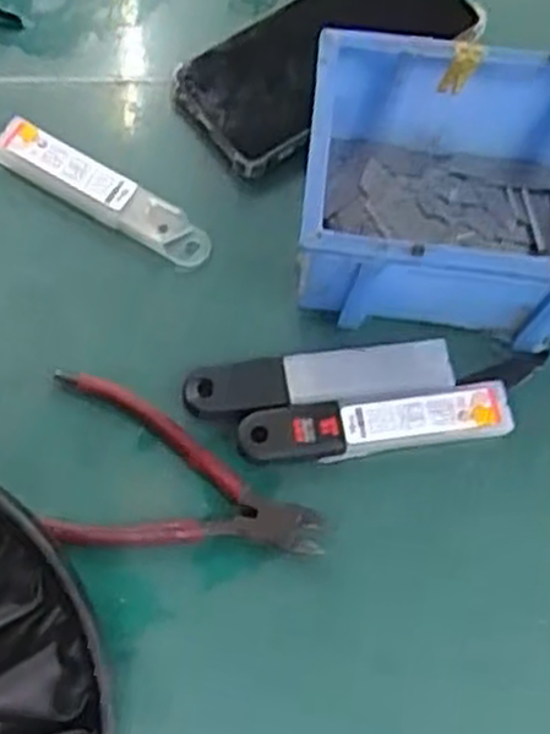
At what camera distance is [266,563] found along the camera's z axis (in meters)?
0.423

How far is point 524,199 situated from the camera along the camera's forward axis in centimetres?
49.8

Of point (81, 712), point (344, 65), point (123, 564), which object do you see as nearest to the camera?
point (81, 712)

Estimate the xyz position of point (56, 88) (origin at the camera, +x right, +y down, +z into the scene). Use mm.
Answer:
(-122, -152, 505)

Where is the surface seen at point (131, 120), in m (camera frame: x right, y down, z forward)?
(-0.080, -0.133, 0.504)

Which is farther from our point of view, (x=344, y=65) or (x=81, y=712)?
(x=344, y=65)

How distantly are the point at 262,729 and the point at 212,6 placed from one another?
0.390 m

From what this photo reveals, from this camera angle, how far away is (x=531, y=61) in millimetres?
449

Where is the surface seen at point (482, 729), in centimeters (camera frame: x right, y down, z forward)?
(9.0, 16.0, 40.4)

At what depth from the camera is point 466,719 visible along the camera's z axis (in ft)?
1.331

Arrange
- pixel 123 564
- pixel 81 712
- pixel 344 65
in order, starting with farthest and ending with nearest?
pixel 344 65 > pixel 123 564 > pixel 81 712

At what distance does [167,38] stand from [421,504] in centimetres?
29.3

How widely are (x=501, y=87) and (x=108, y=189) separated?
0.198 meters

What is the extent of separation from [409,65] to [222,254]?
125mm

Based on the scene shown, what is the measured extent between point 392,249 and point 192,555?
0.163 m

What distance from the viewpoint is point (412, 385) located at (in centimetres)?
44.9

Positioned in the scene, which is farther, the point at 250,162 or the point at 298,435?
the point at 250,162

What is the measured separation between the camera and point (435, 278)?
41.6 cm

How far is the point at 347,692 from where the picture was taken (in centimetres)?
40.7

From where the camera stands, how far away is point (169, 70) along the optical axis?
1.673ft

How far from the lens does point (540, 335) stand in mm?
465

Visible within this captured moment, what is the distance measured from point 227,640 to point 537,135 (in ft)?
0.975
